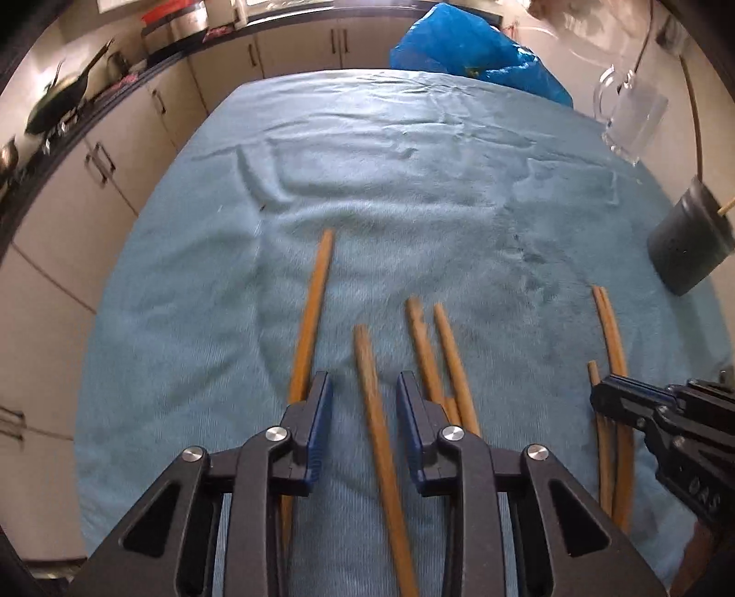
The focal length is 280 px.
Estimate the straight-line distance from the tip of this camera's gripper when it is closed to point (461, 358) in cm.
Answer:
4.9

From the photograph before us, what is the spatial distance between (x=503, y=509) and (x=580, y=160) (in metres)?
0.352

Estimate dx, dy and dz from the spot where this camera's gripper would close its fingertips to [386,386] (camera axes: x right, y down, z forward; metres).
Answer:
(0.010, 0.002, -0.002)

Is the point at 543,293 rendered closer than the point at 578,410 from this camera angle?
No

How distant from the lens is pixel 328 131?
225mm

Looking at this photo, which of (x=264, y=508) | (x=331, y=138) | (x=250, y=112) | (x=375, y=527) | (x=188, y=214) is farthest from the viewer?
(x=250, y=112)

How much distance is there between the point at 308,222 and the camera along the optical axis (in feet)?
0.564

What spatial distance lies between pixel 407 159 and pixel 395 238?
0.283ft

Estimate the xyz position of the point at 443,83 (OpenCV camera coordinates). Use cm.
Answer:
(11.0, -31.7, 29.5)

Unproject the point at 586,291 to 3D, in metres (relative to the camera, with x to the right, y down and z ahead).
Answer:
(0.152, -0.011, 0.150)

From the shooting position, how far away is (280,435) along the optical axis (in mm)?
78

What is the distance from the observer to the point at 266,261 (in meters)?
0.159

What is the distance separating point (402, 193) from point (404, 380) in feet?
0.427

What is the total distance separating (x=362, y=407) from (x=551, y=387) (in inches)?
4.03

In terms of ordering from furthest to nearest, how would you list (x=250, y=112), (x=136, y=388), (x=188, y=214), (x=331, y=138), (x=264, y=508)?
1. (x=250, y=112)
2. (x=331, y=138)
3. (x=188, y=214)
4. (x=136, y=388)
5. (x=264, y=508)

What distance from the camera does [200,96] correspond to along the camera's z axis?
0.939m

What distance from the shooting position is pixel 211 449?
11.2cm

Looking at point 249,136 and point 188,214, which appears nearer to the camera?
point 188,214

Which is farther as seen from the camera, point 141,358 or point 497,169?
point 497,169

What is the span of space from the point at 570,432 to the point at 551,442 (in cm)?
1.4

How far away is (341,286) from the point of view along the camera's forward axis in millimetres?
151

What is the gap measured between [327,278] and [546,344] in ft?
0.426

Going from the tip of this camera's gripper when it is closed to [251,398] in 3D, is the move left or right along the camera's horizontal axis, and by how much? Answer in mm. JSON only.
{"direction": "left", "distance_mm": 55}

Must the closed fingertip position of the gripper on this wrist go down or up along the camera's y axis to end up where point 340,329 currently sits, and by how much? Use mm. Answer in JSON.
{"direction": "up", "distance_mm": 24}

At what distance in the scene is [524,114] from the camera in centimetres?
26.7

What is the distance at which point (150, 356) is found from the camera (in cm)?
13.2

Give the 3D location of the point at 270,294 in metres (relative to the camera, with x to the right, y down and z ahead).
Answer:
(-0.052, -0.007, 0.150)
